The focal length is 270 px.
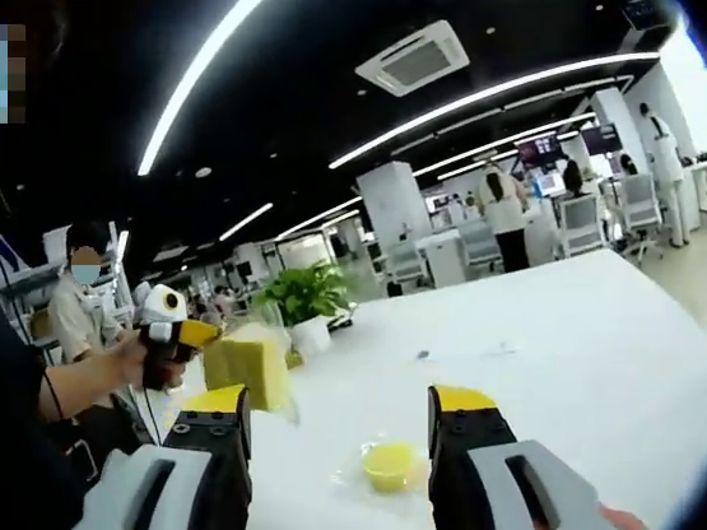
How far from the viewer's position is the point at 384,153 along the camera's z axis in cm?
504.1

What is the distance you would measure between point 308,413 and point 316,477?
0.697 feet

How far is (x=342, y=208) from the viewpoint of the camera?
5.408m

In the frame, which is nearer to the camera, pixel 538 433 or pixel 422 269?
pixel 538 433

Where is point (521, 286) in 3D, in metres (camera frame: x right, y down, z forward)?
(0.588, 0.070, 0.808)

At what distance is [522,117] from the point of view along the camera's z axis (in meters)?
4.375

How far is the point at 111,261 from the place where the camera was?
5.727ft

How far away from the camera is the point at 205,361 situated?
234 mm

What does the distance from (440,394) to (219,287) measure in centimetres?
582.2

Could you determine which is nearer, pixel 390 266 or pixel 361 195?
pixel 390 266

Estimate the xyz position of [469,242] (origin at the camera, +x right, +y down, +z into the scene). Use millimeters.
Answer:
(1411, -274, 3063)

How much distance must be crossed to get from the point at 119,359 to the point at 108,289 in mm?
2290

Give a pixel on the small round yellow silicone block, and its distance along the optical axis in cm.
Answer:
(391,463), 28.8 cm

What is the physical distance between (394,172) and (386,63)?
3.658m

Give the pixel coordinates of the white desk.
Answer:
(567, 338)

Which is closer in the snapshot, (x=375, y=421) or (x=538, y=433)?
(x=538, y=433)

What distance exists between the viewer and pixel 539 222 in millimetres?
2433

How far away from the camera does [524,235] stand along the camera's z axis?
238.3 cm

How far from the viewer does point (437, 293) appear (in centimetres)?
112.3
